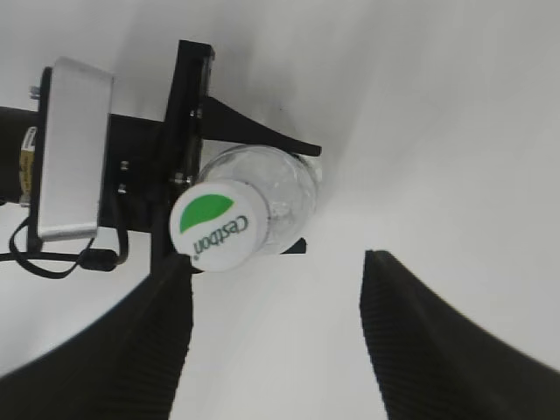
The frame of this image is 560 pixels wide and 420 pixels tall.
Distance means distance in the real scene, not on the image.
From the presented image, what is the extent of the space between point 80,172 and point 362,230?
204 mm

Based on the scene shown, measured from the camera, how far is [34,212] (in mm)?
154

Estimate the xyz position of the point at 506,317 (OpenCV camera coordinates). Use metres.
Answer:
(0.148, 0.081, 0.286)

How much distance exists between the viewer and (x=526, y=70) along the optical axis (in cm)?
27.4

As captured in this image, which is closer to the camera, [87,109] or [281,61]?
[87,109]

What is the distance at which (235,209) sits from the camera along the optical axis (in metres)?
0.133

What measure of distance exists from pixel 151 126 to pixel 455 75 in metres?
0.199

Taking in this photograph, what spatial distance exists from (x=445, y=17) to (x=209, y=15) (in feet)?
0.549

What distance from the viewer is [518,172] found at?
279 millimetres

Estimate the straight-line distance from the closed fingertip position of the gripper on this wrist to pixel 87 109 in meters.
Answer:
0.092

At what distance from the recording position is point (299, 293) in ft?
1.054

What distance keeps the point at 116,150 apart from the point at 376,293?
5.82 inches

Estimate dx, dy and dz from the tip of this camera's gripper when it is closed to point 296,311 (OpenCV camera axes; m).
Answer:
(0.012, 0.063, 0.202)

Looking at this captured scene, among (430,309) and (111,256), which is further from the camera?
(111,256)

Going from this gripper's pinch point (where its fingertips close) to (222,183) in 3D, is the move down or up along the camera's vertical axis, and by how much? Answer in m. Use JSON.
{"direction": "up", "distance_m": 0.029}

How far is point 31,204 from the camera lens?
0.506 feet

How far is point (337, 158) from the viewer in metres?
0.309

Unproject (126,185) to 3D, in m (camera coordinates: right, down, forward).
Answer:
(-0.073, -0.004, 0.203)

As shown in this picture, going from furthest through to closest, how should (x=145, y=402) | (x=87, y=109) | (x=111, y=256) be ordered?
(x=111, y=256), (x=87, y=109), (x=145, y=402)

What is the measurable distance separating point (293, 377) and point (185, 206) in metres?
0.236

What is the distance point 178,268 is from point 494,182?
0.244 metres

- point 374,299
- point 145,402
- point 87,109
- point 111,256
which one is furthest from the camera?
point 111,256

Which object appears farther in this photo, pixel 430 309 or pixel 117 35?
pixel 117 35

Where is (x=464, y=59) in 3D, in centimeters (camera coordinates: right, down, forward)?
(11.9, -8.9, 28.4)

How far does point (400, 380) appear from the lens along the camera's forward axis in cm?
9.1

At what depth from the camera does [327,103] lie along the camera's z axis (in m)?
0.309

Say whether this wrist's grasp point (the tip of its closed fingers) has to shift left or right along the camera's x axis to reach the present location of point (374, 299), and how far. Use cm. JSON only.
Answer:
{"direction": "right", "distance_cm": 2.4}
